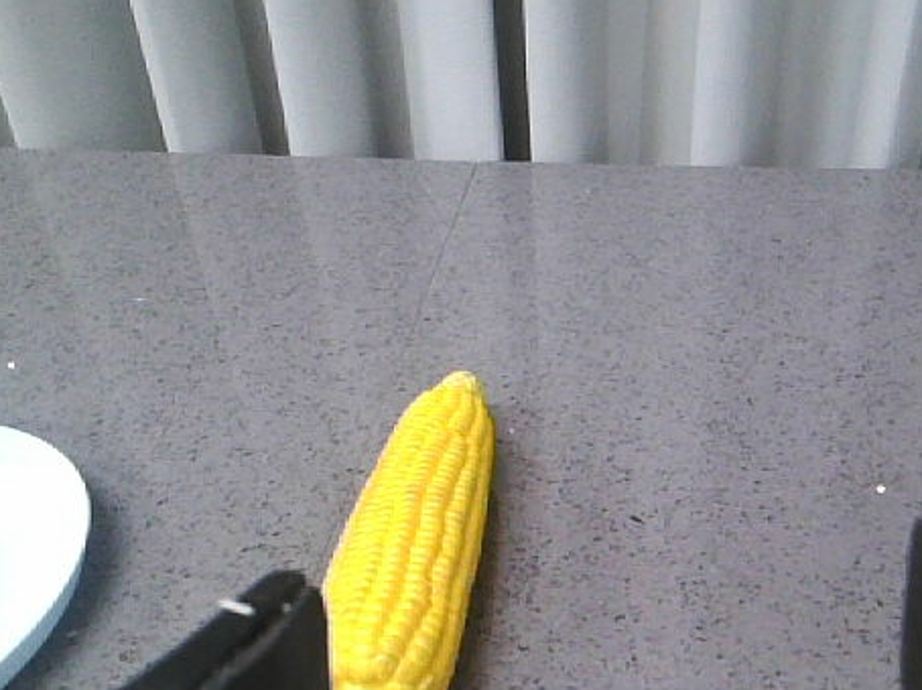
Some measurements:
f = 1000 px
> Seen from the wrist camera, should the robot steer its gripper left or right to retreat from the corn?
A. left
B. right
B
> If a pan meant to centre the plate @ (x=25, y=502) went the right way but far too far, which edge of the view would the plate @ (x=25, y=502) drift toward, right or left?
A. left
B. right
B
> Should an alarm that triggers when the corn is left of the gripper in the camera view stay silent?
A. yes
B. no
B
